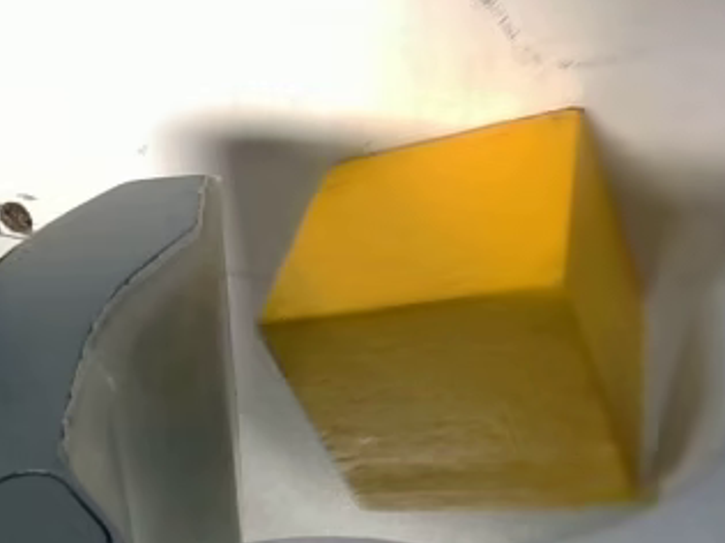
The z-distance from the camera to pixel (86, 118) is six inches.
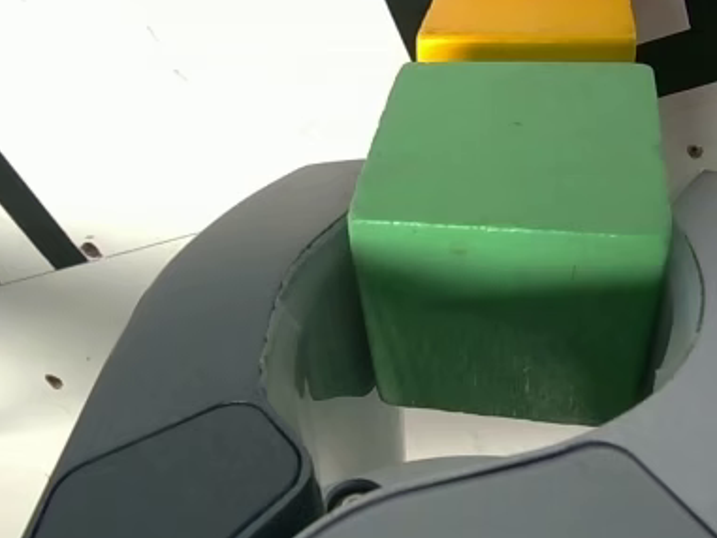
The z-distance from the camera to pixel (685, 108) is eight inches.
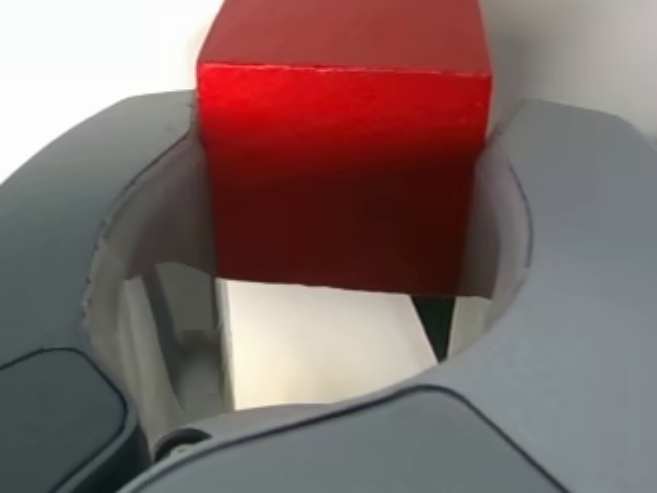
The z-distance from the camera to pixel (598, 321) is three inches.
